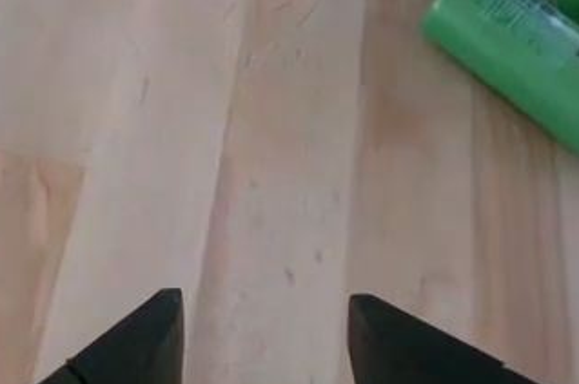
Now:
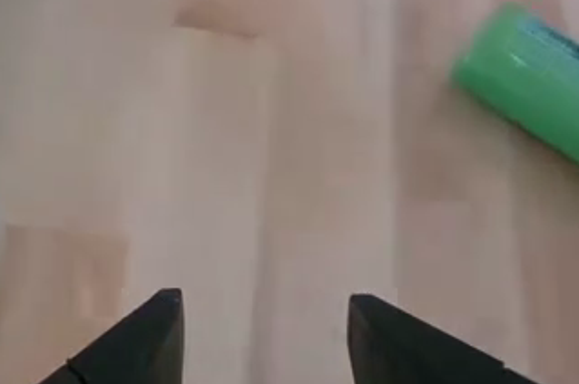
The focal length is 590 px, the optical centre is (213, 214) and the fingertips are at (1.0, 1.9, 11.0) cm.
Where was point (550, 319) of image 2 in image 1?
[496, 272]
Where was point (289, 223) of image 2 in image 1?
[250, 164]
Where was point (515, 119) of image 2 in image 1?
[477, 73]
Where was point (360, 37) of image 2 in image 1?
out of view
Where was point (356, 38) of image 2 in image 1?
out of view
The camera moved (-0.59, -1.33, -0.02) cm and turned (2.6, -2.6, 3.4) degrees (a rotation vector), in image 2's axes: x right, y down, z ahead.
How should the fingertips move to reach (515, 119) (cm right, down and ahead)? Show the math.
Same point in image 1: (477, 73)
Lens distortion: small
Corrected for the turn = (477, 73) rotated by (-2.6, 2.6, -3.4) degrees = (499, 82)
Shift in y = 82 - 119 = -37 px
Pixels from centre = 82 - 214 = -132 px
Depth = (focal length * move down - pixels from centre * move ahead) / shift = (590 * (-1.33) - (-132) * (-0.02)) / (-37) = (-784.7 - 2.64) / (-37) = -787.34 / (-37) = 21.3 cm
Right of the camera = (x - centre x) * depth / focal length = (515 - 213) * 21.3 / 590 = 10.9 cm
Down from the camera = (y - centre y) * depth / focal length = (119 - 214) * 21.3 / 590 = -3.4 cm
Offset = (right, down, depth) - fingertips = (10.9, -3.4, 21.3) - (1.0, 1.9, 11.0) = (9.9, -5.3, 10.3) cm
Would closing now pinch that exact spot? no
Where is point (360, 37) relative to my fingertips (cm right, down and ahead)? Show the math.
Same point in image 1: out of view, so can't triangulate
Depth ≈ 24.1 cm
Right of the camera = (x - centre x) * depth / focal length = (360 - 213) * 24.1 / 590 = 6.0 cm
Down from the camera = (y - centre y) * depth / focal length = (37 - 214) * 24.1 / 590 = -7.2 cm
Offset = (right, down, depth) - fingertips = (6.0, -7.2, 24.1) - (1.0, 1.9, 11.0) = (5.0, -9.1, 13.1) cm
Would closing now pinch that exact spot? no
